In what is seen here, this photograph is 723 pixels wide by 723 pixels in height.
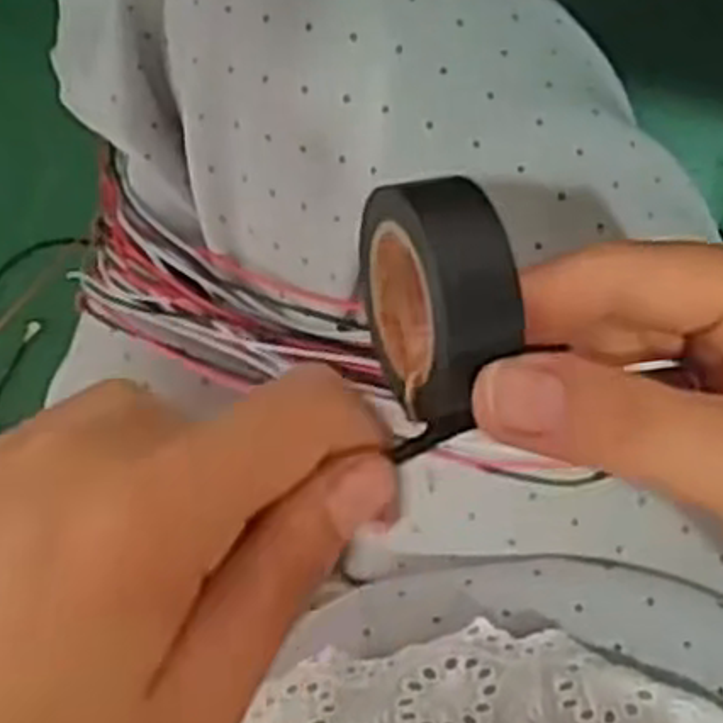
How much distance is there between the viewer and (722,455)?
0.236 m

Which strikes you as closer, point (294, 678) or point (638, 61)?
point (294, 678)

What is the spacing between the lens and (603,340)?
27.4 cm

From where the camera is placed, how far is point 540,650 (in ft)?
1.235

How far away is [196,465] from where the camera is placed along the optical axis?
236 mm

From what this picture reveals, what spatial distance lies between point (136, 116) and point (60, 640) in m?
0.264

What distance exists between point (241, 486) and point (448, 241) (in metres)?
0.063

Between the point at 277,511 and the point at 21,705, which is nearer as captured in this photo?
the point at 21,705

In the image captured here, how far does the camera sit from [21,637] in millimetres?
222

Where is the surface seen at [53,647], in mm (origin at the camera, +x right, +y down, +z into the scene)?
(-54, 50, 221)

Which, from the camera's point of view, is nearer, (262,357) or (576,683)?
(576,683)

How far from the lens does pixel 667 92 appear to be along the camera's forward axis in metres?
1.011

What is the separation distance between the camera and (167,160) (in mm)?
451

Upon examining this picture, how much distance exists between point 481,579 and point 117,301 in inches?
7.27

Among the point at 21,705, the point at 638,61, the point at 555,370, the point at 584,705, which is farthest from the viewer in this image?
the point at 638,61

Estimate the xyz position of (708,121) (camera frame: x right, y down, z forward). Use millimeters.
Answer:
(302, -208, 1008)

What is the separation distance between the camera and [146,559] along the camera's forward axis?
228 mm

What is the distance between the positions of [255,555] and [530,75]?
8.23 inches

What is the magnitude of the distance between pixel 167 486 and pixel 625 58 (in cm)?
86.6

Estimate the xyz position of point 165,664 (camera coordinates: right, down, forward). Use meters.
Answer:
(-0.036, 0.055, 0.232)

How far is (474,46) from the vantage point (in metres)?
0.381

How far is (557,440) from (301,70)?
0.624 ft

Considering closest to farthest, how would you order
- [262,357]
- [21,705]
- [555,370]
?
[21,705] → [555,370] → [262,357]
